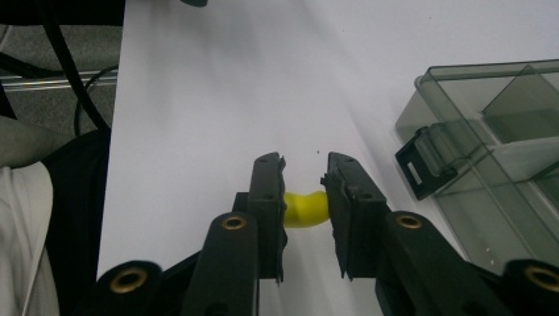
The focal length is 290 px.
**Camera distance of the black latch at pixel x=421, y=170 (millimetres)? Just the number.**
138

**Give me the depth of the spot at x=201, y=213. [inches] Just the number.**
5.2

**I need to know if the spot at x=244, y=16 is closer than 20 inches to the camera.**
yes

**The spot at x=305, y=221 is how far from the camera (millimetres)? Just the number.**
89

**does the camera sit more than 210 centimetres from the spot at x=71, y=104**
no

